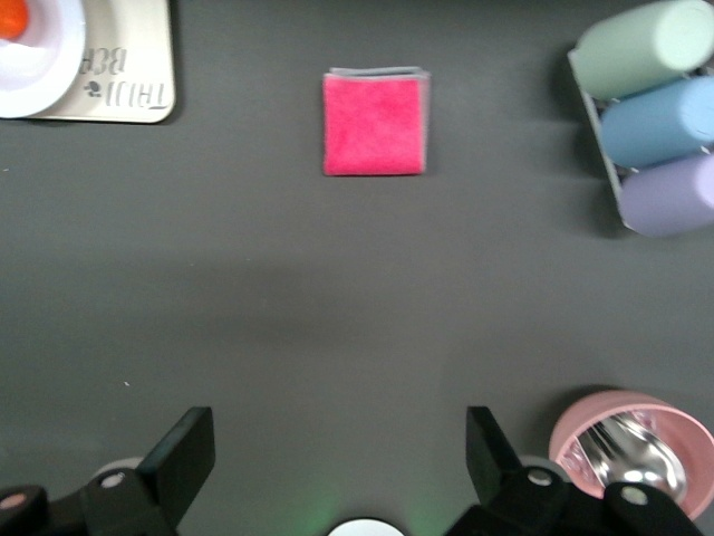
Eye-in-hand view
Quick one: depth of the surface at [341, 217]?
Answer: Around 558 mm.
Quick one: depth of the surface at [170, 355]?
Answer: Around 628 mm.
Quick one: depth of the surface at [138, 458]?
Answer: Around 674 mm.
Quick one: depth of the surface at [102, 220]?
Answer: Around 581 mm.
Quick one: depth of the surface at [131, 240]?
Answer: Around 586 mm.
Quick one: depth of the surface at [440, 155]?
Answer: Around 529 mm.
